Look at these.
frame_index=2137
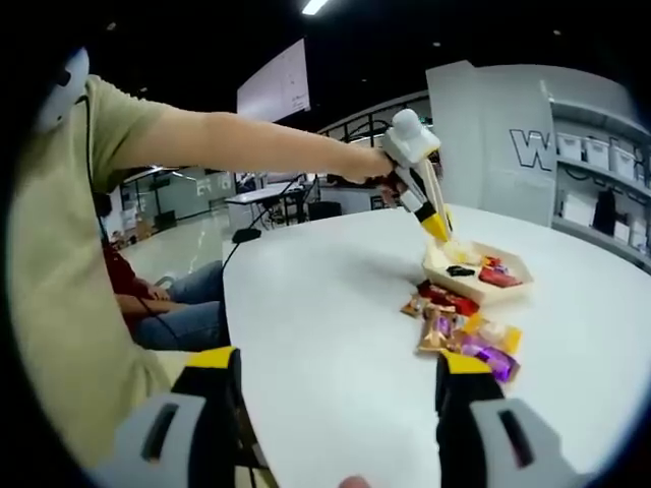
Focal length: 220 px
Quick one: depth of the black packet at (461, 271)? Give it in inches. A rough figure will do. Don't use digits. Twelve inches.
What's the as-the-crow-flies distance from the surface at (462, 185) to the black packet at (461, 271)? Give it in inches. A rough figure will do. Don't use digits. Ninety-eight inches.
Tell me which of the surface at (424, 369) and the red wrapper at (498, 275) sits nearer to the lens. The surface at (424, 369).
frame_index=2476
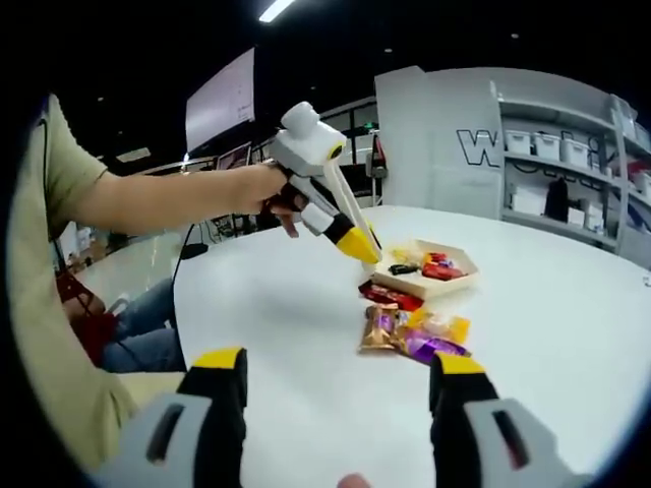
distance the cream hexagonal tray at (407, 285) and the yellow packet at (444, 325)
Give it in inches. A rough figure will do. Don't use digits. Three inches.
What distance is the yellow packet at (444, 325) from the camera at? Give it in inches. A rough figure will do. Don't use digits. Eight inches.
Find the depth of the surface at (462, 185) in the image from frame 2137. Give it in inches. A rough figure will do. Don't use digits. Eighty-six inches.
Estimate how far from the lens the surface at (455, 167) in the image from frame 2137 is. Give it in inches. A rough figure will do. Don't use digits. Eighty-six inches.
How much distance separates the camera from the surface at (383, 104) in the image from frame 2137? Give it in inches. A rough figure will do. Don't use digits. One hundred twenty-nine inches.
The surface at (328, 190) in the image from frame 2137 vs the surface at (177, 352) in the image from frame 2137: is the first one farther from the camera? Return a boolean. True
